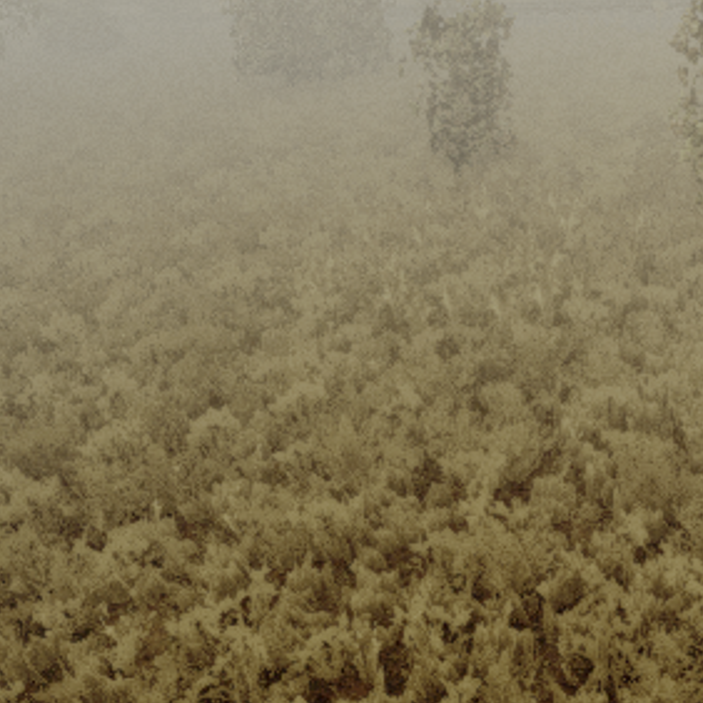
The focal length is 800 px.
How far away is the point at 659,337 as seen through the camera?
8701 mm

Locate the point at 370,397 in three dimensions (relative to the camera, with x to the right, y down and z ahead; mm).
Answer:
(246, 522, 8711)

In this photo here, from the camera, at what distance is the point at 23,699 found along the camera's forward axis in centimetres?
628

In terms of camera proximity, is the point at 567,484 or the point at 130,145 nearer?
the point at 567,484

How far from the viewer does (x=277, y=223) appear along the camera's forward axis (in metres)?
13.9

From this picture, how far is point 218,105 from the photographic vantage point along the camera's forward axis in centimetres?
2542

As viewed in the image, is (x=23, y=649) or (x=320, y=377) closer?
(x=23, y=649)

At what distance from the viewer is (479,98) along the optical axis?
1541cm

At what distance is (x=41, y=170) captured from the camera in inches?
846

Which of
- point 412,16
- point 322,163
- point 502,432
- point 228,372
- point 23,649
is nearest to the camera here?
point 23,649

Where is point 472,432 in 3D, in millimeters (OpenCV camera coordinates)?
(1177, 782, 7457)

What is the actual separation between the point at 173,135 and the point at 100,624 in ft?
61.4

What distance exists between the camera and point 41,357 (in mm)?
10540

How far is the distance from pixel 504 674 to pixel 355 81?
2313cm

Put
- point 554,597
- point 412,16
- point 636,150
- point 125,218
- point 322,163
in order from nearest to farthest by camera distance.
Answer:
1. point 554,597
2. point 636,150
3. point 125,218
4. point 322,163
5. point 412,16

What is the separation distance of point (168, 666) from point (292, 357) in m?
4.03

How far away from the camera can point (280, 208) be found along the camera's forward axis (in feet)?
46.4

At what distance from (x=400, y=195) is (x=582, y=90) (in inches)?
340

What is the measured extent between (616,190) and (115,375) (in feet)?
26.8

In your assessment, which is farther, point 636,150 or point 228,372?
point 636,150

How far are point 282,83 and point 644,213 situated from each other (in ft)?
63.7

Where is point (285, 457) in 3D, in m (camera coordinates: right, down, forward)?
(-0.62, 1.07, 8.01)

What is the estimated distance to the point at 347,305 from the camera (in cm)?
1101
